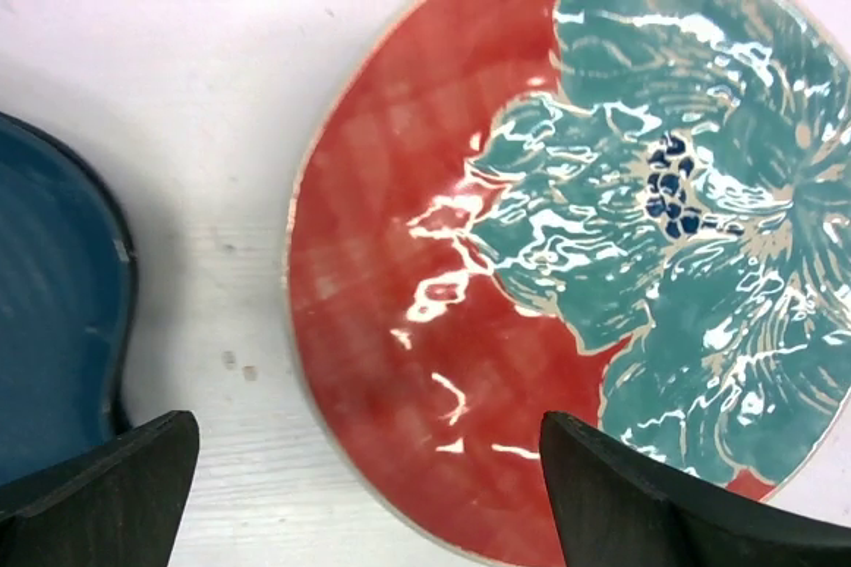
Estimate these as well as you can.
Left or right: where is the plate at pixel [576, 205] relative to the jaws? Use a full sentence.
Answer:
The lateral correction needed for the plate at pixel [576, 205] is to the right.
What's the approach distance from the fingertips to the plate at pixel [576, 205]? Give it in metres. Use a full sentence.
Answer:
The forward distance from the fingertips along the gripper's axis to the plate at pixel [576, 205] is 0.101 meters.
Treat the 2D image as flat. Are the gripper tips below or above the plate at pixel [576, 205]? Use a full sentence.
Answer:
The gripper tips appear below the plate at pixel [576, 205] in the 2D image.
